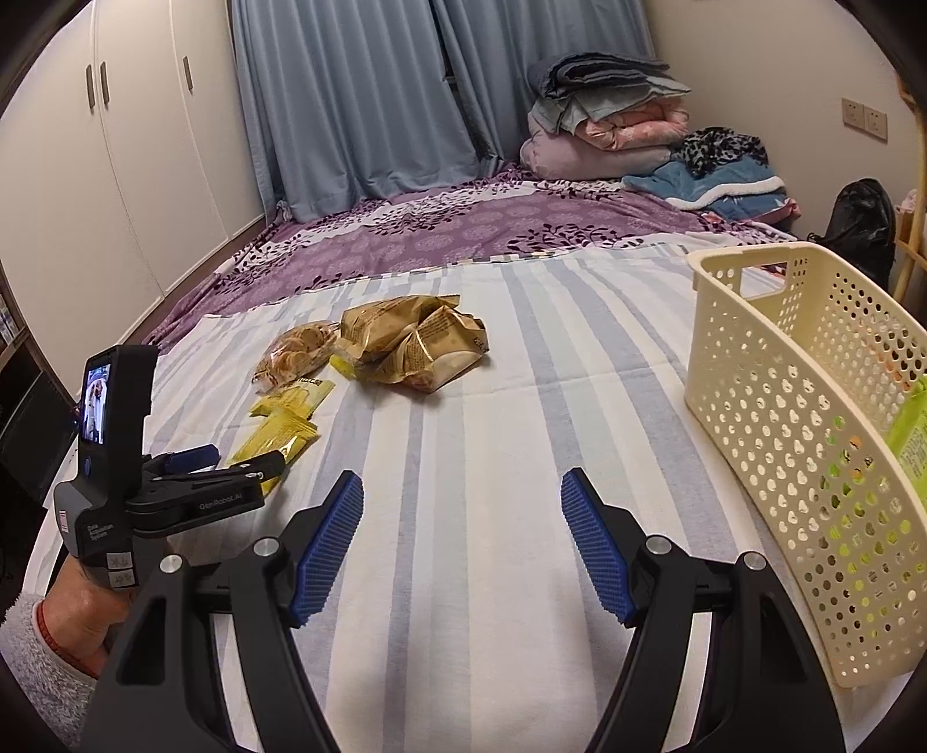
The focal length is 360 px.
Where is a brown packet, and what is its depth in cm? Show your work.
Position in the image: (449, 341)
Edge pixels: (410, 334), (452, 378)
Apparent size = √((452 - 410)² + (378 - 334)²) = 61 px
Physical size ≈ 4.9 cm
Distance from the camera = focal length · physical size / apparent size = 360 · 4.9 / 61 = 28.9 cm
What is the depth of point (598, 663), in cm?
11.6
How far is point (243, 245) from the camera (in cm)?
115.4
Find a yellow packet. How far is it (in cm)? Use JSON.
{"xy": [284, 432], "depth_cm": 26.2}
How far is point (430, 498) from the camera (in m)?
0.209
